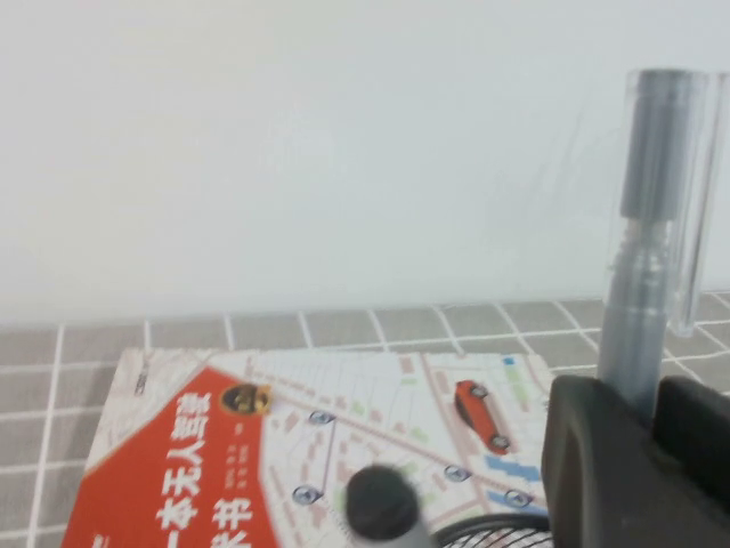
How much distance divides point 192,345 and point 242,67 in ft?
0.572

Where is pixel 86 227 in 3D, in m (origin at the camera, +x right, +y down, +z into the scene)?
(-0.165, -0.034, 0.423)

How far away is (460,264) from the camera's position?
19.92 inches

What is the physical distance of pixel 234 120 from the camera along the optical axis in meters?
0.410

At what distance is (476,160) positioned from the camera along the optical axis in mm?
464

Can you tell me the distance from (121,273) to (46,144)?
0.304 feet

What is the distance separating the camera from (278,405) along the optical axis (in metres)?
0.372

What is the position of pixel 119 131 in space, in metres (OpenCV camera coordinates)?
(-0.136, -0.087, 0.398)

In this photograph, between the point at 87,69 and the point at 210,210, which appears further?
the point at 210,210

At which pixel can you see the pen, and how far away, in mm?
(649,252), 111 mm

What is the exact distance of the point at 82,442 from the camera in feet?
1.166

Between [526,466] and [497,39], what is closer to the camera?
[526,466]

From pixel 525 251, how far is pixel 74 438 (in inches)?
12.94

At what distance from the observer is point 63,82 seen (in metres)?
0.377

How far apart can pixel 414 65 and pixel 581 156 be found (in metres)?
0.143

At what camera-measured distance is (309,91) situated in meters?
0.412

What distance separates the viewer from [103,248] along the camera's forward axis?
1.422 ft

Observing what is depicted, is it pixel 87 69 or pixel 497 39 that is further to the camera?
pixel 497 39
